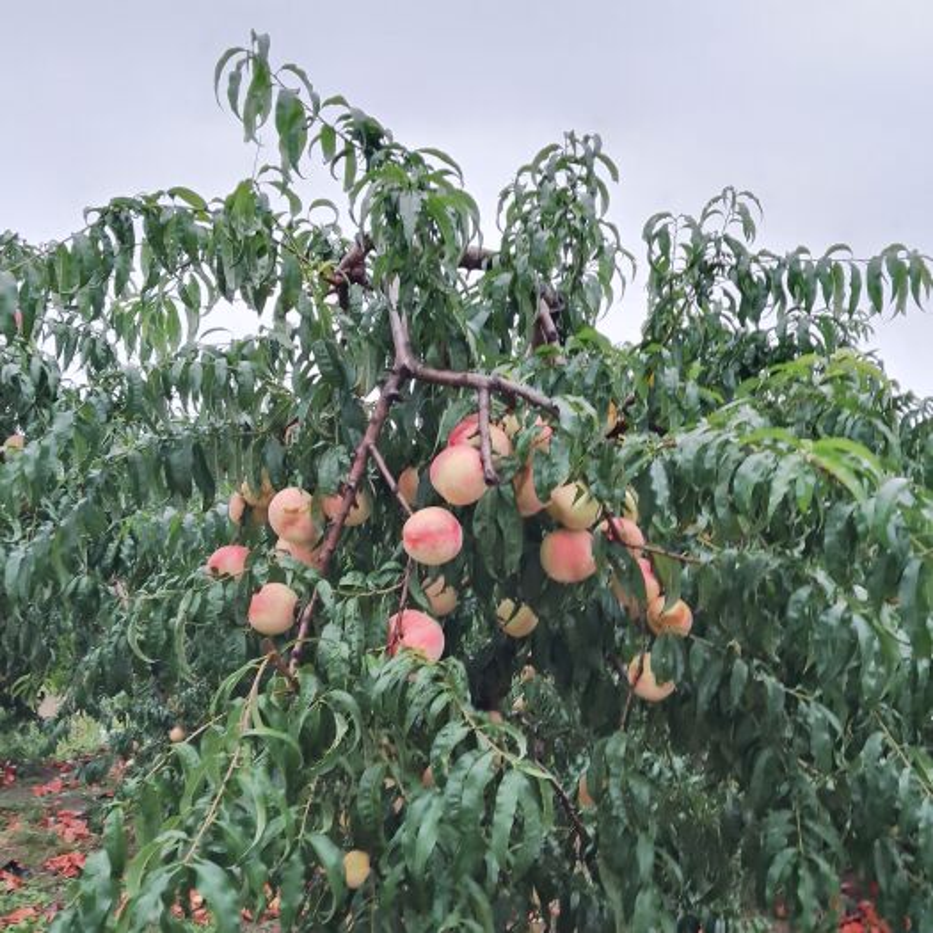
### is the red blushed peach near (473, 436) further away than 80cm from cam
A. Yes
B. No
A.

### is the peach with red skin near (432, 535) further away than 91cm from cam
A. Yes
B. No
A.

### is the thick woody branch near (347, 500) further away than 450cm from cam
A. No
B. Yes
A.

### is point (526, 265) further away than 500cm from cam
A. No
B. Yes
A.

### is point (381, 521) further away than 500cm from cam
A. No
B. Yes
A.

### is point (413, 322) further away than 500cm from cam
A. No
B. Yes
A.

